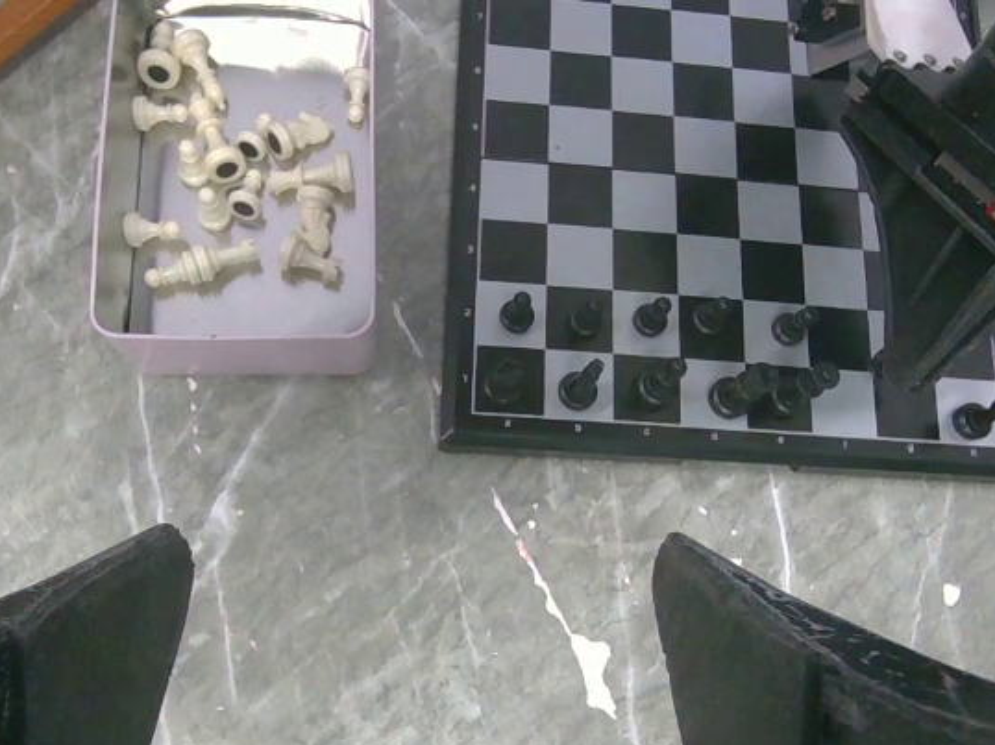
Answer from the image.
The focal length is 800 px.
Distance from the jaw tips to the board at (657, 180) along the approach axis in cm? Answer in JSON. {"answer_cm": 26.8}
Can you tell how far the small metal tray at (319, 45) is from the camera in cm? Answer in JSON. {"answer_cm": 40.3}
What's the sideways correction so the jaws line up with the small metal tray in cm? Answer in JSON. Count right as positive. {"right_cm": -6.4}
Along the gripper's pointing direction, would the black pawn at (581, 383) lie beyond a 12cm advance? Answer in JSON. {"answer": true}
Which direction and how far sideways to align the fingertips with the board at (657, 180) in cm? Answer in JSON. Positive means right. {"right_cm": 10.4}
